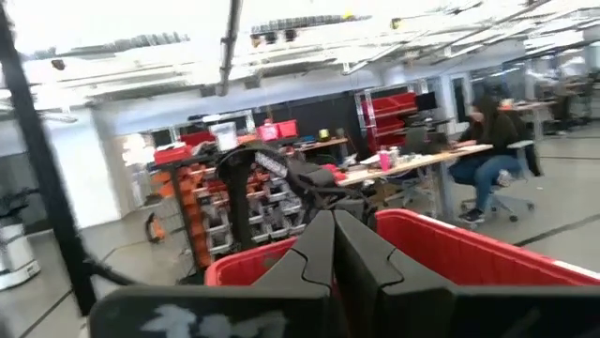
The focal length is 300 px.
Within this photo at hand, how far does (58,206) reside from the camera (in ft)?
2.175

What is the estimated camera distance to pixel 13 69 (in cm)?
61.8

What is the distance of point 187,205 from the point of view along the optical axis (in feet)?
8.011

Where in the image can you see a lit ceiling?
(394, 34)

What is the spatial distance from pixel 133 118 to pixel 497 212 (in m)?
4.886

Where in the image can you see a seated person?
(492, 141)

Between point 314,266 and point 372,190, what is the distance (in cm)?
352.2

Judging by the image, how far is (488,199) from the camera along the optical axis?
2795 mm

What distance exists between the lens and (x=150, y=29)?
3.188m

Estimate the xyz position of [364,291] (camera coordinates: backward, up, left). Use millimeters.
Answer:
(-68, -27, -14)

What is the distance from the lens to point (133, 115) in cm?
451.0

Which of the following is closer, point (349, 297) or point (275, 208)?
point (349, 297)

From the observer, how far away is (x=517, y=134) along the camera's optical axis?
277.6 cm

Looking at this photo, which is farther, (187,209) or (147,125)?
(147,125)

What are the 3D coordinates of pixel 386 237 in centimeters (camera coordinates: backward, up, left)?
(-66.5, -14.6, -18.8)

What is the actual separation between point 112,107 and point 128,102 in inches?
9.35

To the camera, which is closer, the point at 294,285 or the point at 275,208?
the point at 294,285

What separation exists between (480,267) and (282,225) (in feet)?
6.704

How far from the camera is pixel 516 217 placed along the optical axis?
2860 millimetres
